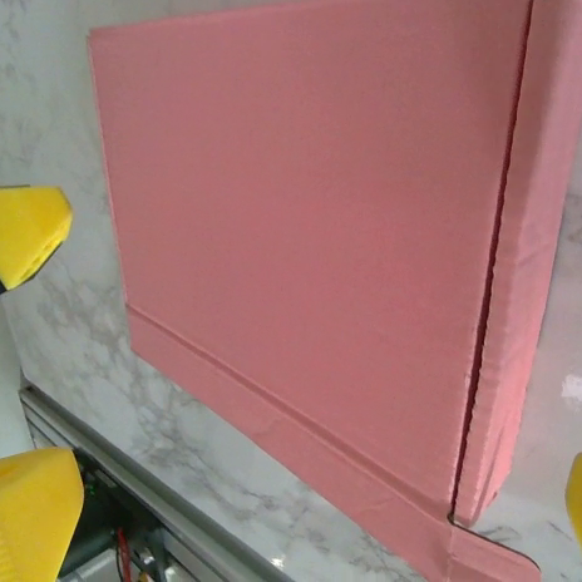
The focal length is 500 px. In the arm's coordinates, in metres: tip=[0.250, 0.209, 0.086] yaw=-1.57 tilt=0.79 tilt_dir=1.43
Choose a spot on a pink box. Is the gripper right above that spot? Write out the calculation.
Pink box: at (339, 168)
Spot straight below the gripper: (448, 391)
Error right in the image ~ -0.035 m
Error up in the image ~ 0.051 m
Image right, in the arm's axes = (cos(yaw), sin(yaw)) = (cos(-1.57), sin(-1.57)) = (0.001, -1.000)
Image up, in the arm's axes = (-sin(yaw), cos(yaw)) = (1.000, 0.001)
Move = error right * image right + error up * image up = -0.035 * (0.001, -1.000) + 0.051 * (1.000, 0.001) = (0.051, 0.035) m
New position = tip + move = (0.250, 0.209) + (0.051, 0.035) = (0.301, 0.244) m
Distance to move = sqrt(0.051**2 + 0.035**2) = 0.062 m
Lined up (within 0.02 m)? 0.062 >= 0.02, so no
